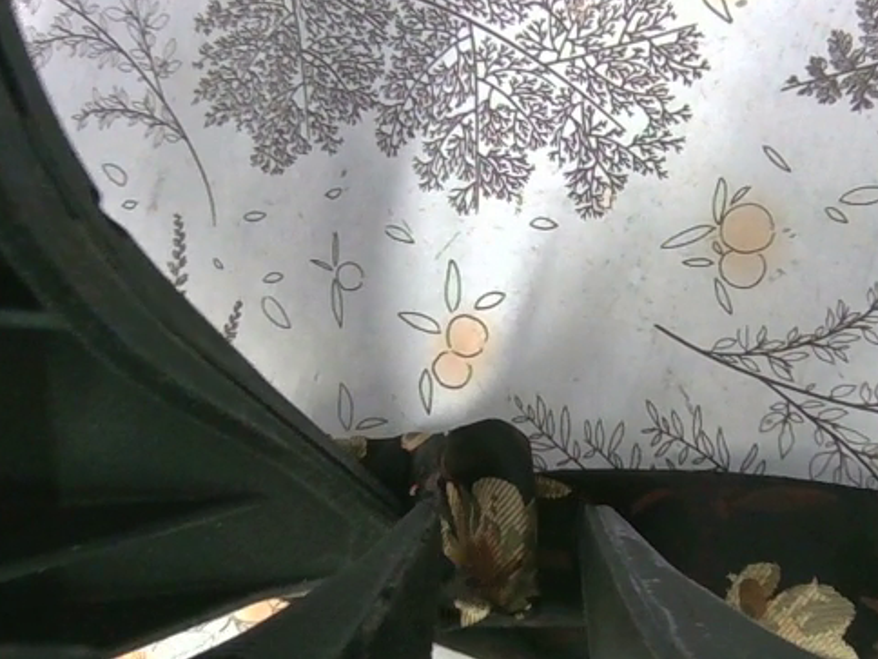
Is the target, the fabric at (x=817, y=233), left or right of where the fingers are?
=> Right
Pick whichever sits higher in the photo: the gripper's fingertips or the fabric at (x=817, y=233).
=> The fabric at (x=817, y=233)
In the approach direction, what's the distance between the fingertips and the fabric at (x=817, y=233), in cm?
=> 4.1 centimetres
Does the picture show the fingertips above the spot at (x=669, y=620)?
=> Yes
